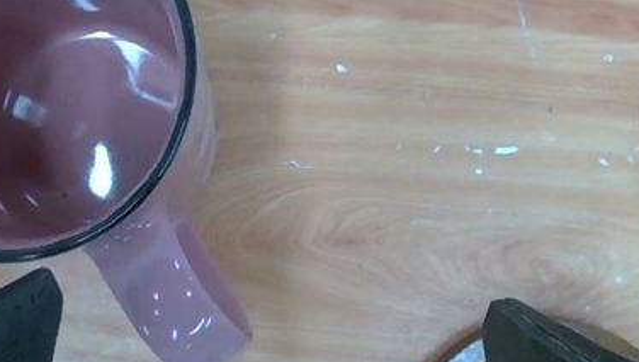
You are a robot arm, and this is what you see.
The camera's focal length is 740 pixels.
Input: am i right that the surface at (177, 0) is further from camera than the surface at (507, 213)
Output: No
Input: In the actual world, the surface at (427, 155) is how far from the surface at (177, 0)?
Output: Approx. 14.7 cm
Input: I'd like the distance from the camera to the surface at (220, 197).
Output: Approx. 27.5 cm
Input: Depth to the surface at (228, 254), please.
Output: Approx. 27.4 cm
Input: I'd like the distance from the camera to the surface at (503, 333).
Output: Approx. 13.8 cm
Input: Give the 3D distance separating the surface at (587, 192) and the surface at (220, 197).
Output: Approx. 14.1 cm
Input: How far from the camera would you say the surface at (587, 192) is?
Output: Approx. 28.8 cm
